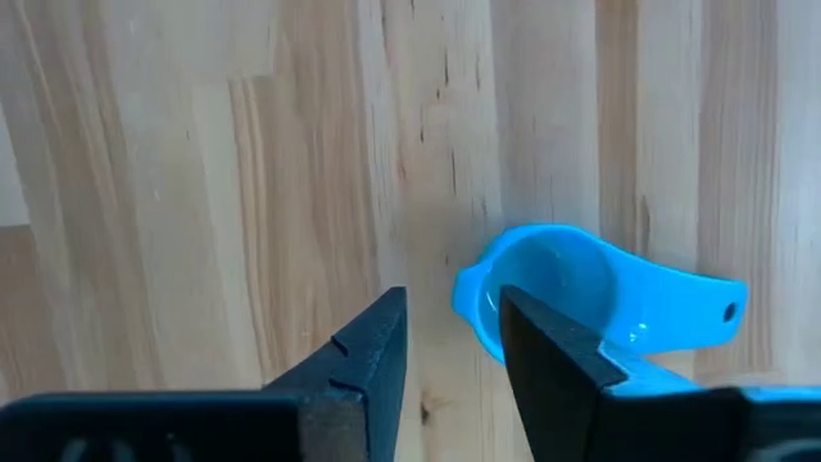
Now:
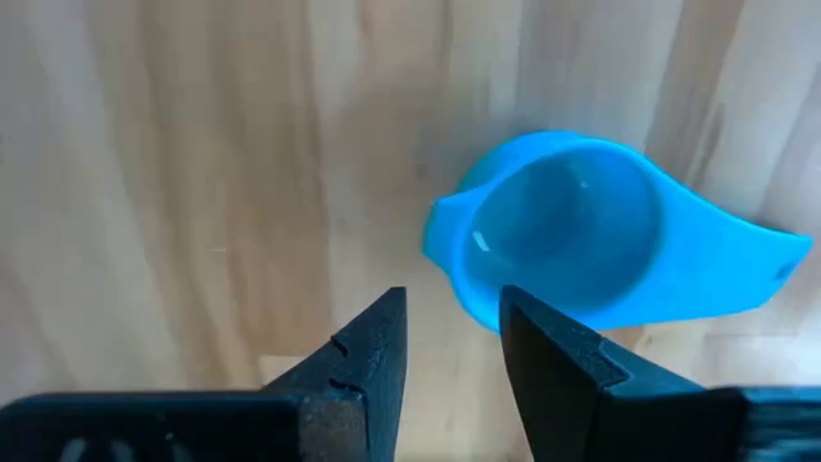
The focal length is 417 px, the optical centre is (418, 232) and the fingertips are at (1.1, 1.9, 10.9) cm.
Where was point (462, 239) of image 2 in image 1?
[478, 296]
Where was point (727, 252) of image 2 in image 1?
[673, 296]
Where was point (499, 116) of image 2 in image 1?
[494, 220]
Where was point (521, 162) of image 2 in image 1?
[508, 242]
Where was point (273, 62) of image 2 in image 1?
[345, 198]
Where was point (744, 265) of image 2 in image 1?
[692, 306]
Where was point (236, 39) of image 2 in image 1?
[321, 186]
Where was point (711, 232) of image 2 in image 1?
[656, 284]
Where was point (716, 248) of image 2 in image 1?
[662, 293]
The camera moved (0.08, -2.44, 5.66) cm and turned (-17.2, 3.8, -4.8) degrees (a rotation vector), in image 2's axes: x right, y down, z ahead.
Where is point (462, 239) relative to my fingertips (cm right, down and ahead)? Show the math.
In image 1: (478, 296)
Lens distortion: small
Corrected for the turn = (478, 296) rotated by (17.2, -3.8, 4.8) degrees = (449, 174)
Disparity in y = 174 - 239 = -65 px
Pixels from centre = 174 - 232 = -58 px
Depth = (focal length × move down - pixels from centre × move ahead) / disparity = (417 × (-2.44) - (-58) × 5.66) / (-65) = (-1017.48 - (-328.28)) / (-65) = -689.2 / (-65) = 10.6 cm
Right of the camera = (x - centre x) × depth / focal length = (462 - 418) × 10.6 / 417 = 1.1 cm
Down from the camera = (y - centre y) × depth / focal length = (239 - 232) × 10.6 / 417 = 0.2 cm
From the fingertips = (right, down, depth) - fingertips = (1.1, 0.2, 10.6) - (1.1, 1.9, 10.9) = (0.0, -1.7, -0.3) cm
Between the fingers? maybe
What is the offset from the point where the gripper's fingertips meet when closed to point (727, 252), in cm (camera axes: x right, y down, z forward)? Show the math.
In image 1: (673, 296)
Lens distortion: small
Corrected for the turn = (673, 296) rotated by (17.2, -3.8, 4.8) degrees = (634, 189)
Disparity in x = 634 - 727 = -93 px
Pixels from centre = 634 - 418 = 216 px
Depth = (focal length × move right - pixels from centre × move ahead) / disparity = (417 × 0.08 - 216 × 5.66) / (-93) = (33.36 - 1222.56) / (-93) = -1189.2 / (-93) = 12.8 cm
Right of the camera = (x - centre x) × depth / focal length = (727 - 418) × 12.8 / 417 = 9.5 cm
Down from the camera = (y - centre y) × depth / focal length = (252 - 232) × 12.8 / 417 = 0.6 cm
From the fingertips = (right, down, depth) - fingertips = (9.5, 0.6, 12.8) - (1.1, 1.9, 10.9) = (8.4, -1.3, 1.9) cm
Between the fingers? no
